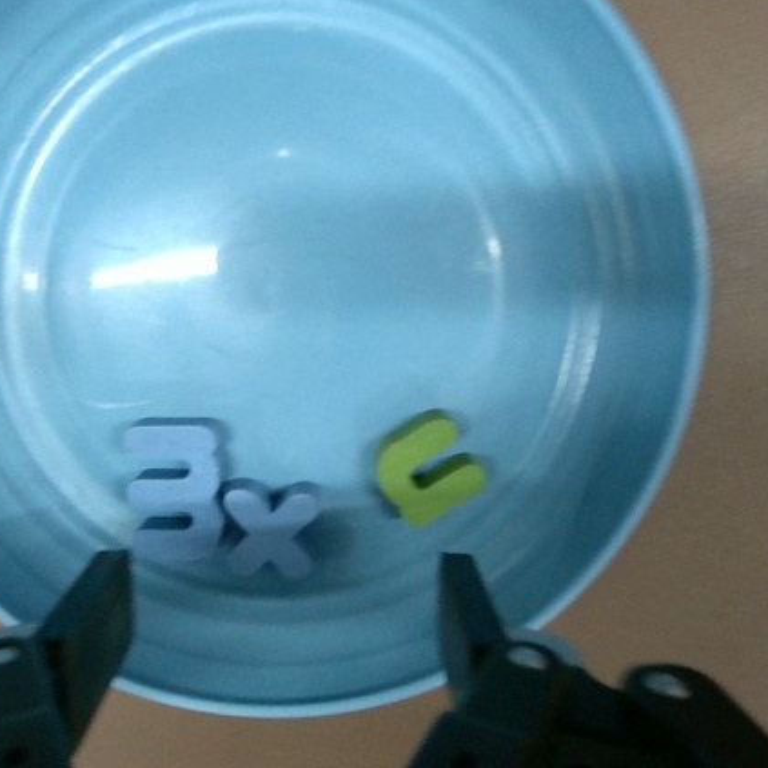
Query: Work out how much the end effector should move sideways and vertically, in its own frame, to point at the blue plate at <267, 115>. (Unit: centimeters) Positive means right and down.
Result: [-0.5, -11.7]
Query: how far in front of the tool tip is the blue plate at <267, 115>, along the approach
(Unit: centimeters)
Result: 2.1
